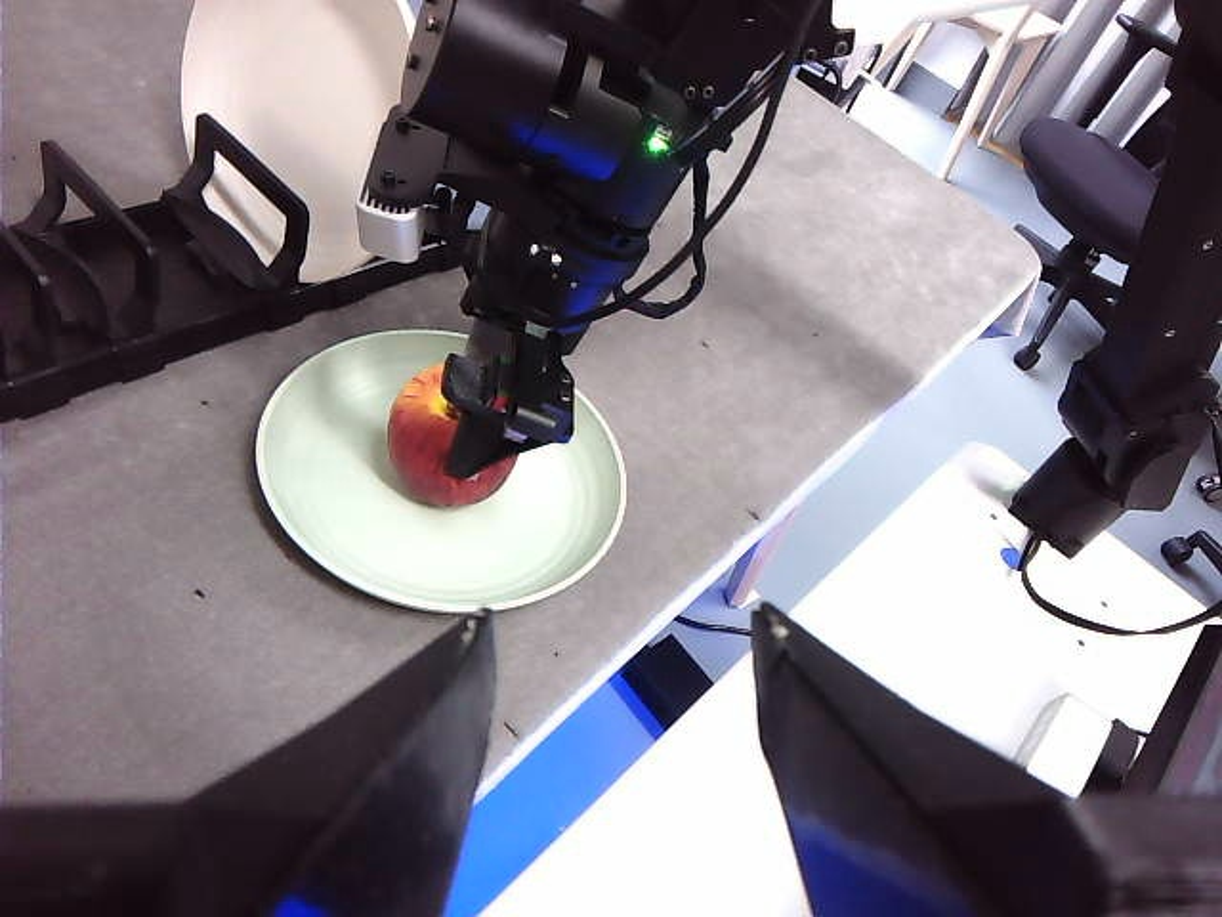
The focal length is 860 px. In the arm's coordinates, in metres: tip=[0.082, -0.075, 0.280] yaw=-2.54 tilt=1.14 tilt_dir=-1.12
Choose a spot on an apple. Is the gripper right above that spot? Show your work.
Apple: pixel (442, 446)
Spot straight below the gripper: below the picture
Gap right in the picture ≈ -0.028 m
Gap up in the picture ≈ 0.235 m
Picture right, in the arm's axes = (cos(yaw), sin(yaw)) = (cos(-2.54), sin(-2.54)) = (-0.824, -0.566)
Picture up, in the arm's axes = (-sin(yaw), cos(yaw)) = (0.566, -0.824)
Move = gap right * picture right + gap up * picture up = -0.028 * (-0.824, -0.566) + 0.235 * (0.566, -0.824) = (0.156, -0.178) m
New position = tip + move = (0.082, -0.075) + (0.156, -0.178) = (0.238, -0.253) m
Distance to move = sqrt(0.156^2 + (-0.178)^2) = 0.237 m
Lined up (within 0.02 m)? 0.237 >= 0.02, so no
